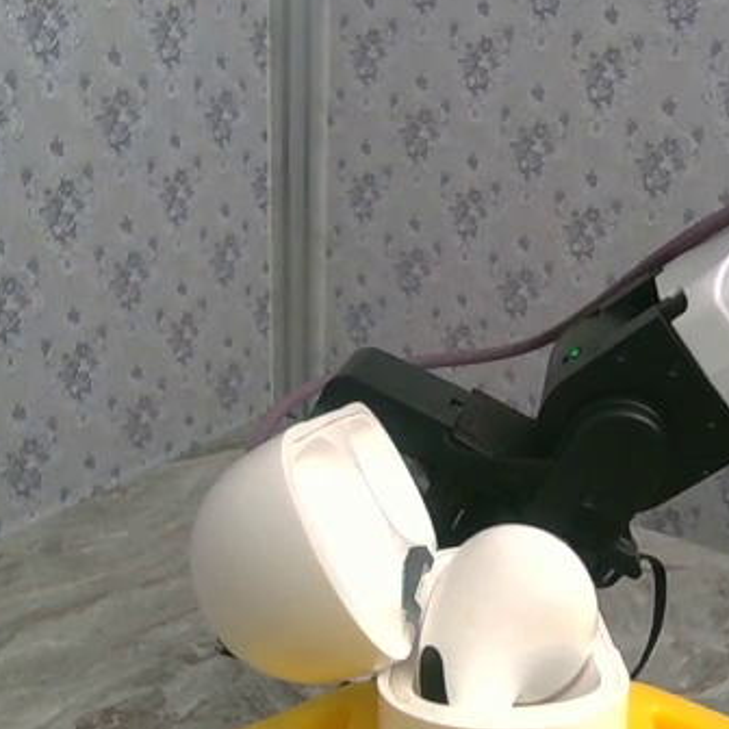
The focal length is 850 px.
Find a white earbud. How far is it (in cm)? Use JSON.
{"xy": [510, 621], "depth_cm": 7.1}
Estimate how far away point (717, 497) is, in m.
0.768
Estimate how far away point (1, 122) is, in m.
0.588
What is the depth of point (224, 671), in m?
0.523
